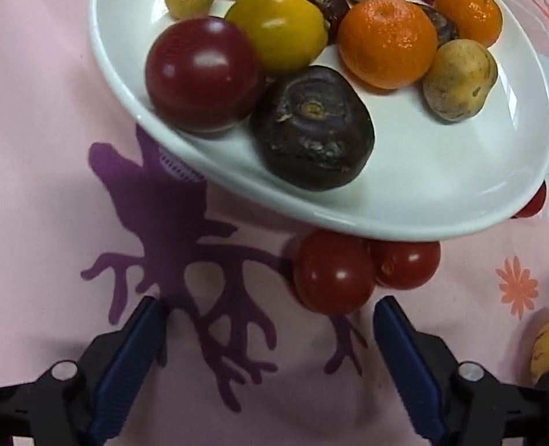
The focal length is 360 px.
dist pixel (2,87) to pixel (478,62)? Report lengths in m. 0.227 m
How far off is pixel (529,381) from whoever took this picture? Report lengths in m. 0.142 m
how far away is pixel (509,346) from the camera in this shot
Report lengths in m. 0.145 m
